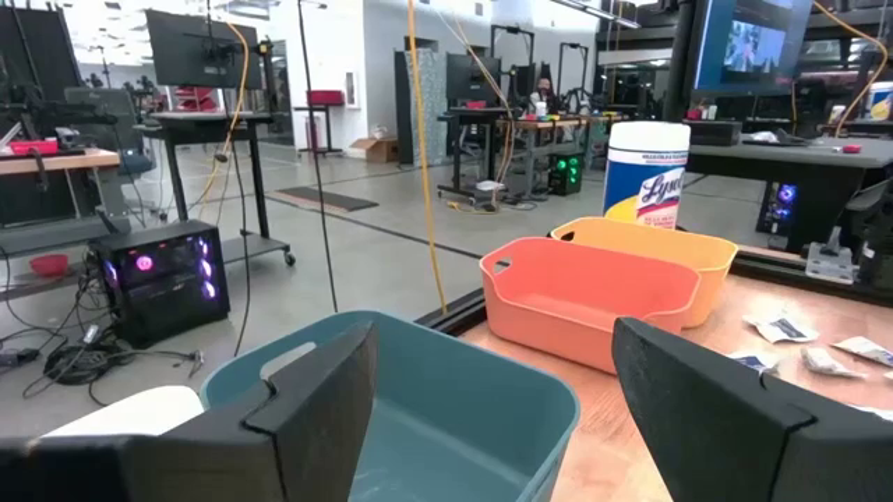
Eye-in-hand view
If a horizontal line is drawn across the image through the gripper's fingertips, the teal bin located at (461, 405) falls below it.
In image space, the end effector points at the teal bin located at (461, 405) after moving down.
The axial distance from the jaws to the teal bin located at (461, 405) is 17.1 centimetres.
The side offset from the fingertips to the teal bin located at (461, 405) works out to 0.3 centimetres to the left.
